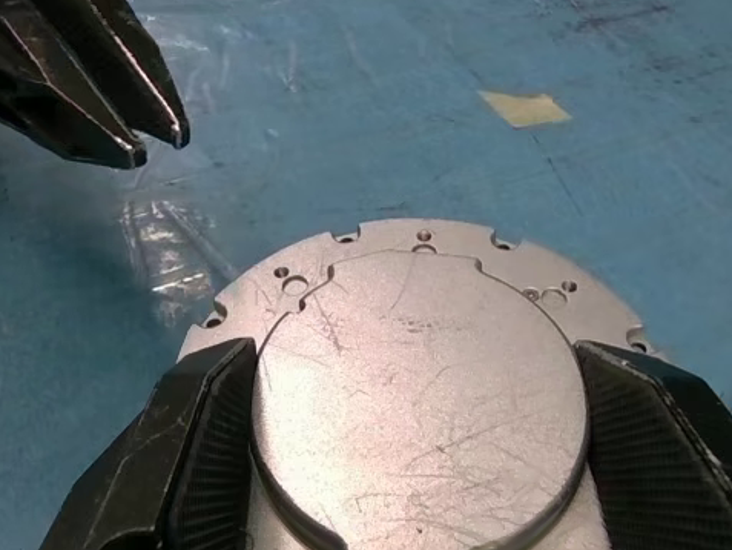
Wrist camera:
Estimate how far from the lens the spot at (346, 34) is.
Roughly 0.269 meters.
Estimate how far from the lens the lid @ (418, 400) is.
Roughly 0.094 meters.
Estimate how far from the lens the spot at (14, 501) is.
Roughly 0.132 meters.
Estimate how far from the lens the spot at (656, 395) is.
Roughly 0.078 meters.
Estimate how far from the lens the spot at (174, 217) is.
Roughly 0.189 meters.
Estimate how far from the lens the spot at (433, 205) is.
Roughly 0.197 meters.
